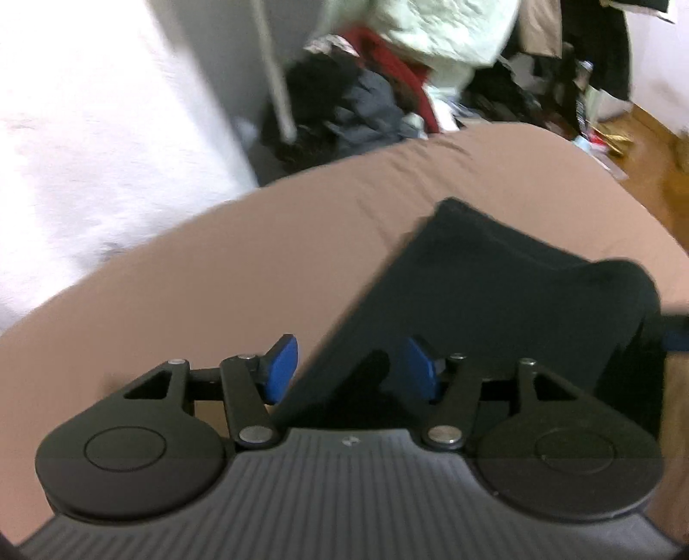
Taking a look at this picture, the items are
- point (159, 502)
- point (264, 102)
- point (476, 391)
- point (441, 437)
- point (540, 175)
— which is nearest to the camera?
point (159, 502)

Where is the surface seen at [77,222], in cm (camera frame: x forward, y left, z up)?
(35.8, 41.8, 8.7)

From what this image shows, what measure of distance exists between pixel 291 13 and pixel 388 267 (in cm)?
47.3

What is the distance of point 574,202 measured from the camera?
29.4 cm

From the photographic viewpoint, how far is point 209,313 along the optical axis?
0.252 meters

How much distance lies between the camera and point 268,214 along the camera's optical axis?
12.06 inches

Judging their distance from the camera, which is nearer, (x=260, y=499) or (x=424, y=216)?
(x=260, y=499)

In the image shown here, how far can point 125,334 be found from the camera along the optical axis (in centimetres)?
24.6

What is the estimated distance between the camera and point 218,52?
458 mm

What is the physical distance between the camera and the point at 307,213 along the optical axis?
0.302 metres

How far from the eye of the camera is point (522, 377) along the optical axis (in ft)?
0.268

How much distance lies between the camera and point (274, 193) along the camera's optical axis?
1.057ft

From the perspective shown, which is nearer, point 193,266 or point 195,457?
point 195,457

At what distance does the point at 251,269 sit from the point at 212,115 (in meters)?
0.415

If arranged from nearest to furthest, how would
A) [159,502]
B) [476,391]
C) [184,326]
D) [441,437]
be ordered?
[159,502]
[441,437]
[476,391]
[184,326]

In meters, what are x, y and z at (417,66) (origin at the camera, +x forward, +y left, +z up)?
(0.596, -0.154, 0.477)

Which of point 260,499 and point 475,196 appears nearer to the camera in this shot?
point 260,499

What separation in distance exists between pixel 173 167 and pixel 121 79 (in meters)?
0.170

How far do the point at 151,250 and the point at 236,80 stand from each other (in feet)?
1.382

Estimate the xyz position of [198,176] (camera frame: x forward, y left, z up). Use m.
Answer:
(0.451, 0.237, 0.162)

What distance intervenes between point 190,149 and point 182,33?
24.3 centimetres

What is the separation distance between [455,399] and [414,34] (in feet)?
2.301

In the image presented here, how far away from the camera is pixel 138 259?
0.971 feet
